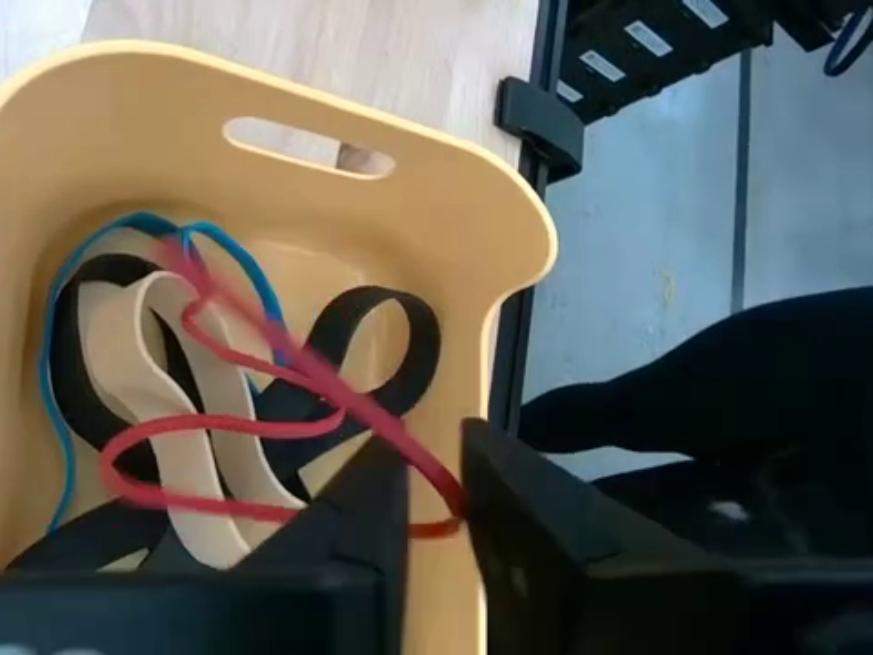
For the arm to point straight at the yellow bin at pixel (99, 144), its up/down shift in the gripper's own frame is 0.050 meters up.
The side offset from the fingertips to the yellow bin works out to 0.073 meters left.
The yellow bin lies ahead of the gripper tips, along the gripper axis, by 0.044 meters.
